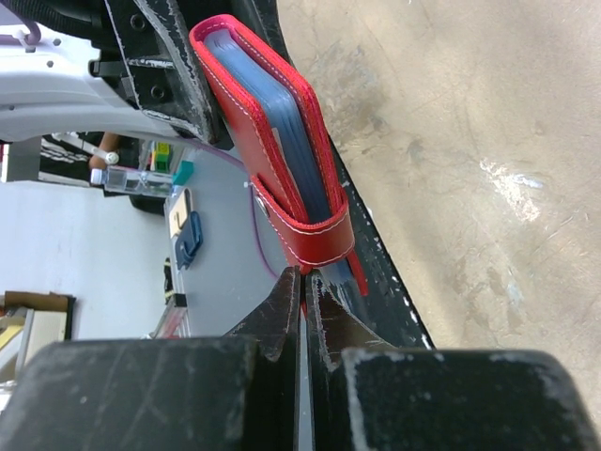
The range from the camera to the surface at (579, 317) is 19.4 centimeters.
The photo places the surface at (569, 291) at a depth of 19.9 centimeters.
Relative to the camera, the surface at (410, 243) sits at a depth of 29.3 centimeters.
